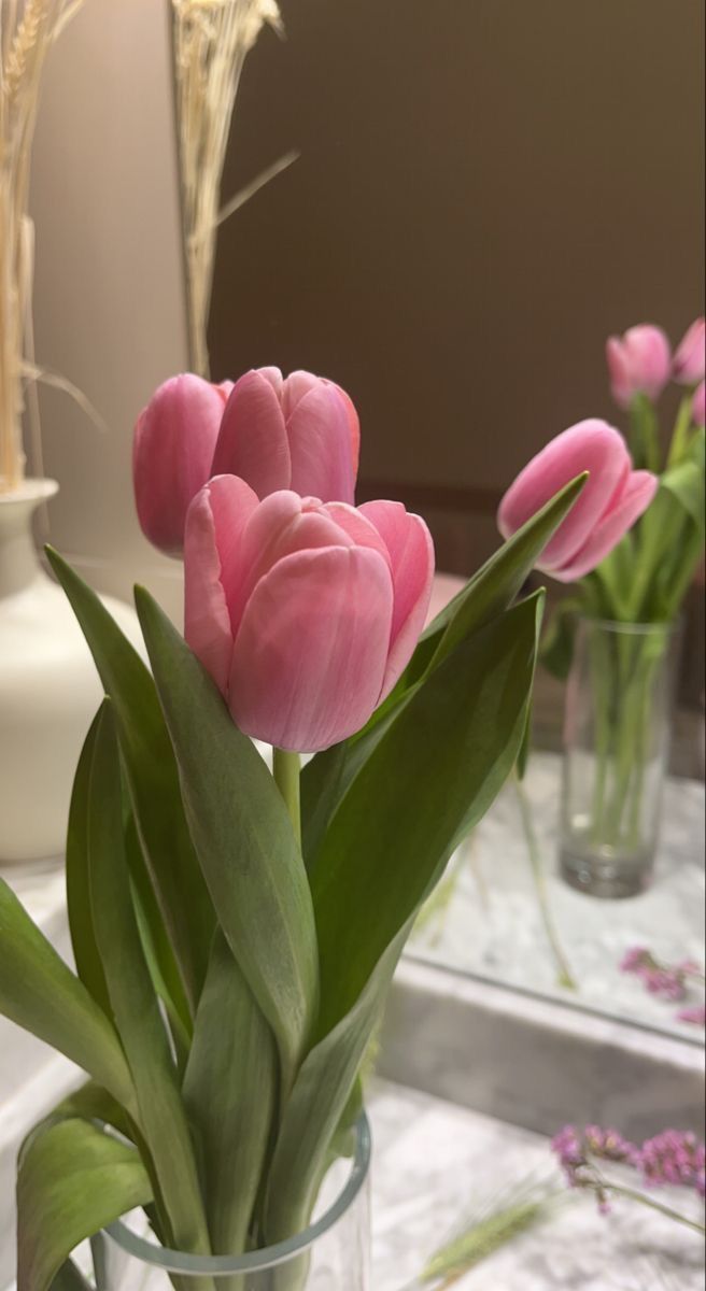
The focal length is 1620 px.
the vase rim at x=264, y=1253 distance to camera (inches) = 16.9
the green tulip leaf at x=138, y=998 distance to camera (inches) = 17.0
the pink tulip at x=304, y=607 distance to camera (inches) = 14.0
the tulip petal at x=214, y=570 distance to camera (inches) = 14.3
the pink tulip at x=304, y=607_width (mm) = 58
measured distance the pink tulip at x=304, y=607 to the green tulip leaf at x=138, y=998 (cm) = 13.7
